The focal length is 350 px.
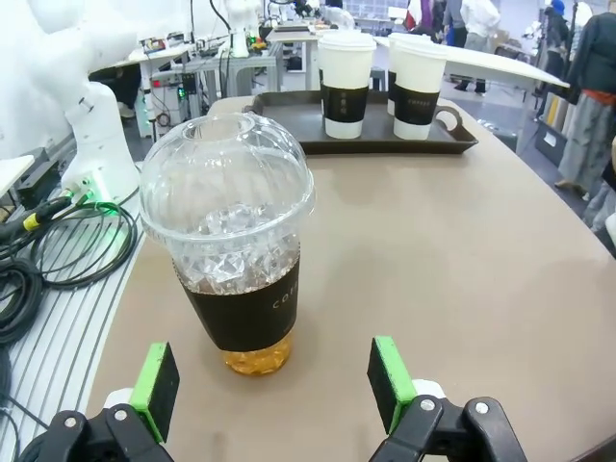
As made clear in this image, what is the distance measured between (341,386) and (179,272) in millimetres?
143

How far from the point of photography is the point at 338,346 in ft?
0.872

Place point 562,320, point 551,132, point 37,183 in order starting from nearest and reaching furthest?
point 562,320 → point 37,183 → point 551,132

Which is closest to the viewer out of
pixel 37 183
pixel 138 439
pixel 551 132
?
pixel 138 439

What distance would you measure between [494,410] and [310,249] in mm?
285

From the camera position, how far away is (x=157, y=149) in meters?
0.151

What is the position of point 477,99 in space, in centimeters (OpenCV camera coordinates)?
(226.0, -187.6, 400.5)

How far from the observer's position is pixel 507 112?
12.105 ft

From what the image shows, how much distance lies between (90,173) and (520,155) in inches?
126.63

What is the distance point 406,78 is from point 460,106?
381.6 centimetres

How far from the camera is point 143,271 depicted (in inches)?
13.01

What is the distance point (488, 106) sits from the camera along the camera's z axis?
378.0cm

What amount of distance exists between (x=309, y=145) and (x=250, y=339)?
0.369 metres

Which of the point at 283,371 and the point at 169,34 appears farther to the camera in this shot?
the point at 169,34

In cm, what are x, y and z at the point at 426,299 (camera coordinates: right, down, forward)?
(10.8, 5.4, 30.1)

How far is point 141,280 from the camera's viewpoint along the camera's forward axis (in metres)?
0.321

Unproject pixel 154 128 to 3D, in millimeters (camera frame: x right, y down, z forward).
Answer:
(-1103, -802, 2246)

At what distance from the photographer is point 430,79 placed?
483 millimetres

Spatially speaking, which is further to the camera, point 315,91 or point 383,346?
point 315,91

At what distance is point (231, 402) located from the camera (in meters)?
0.227

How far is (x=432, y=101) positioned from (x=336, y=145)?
179mm

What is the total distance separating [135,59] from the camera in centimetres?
178.0

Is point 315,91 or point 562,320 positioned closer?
point 562,320
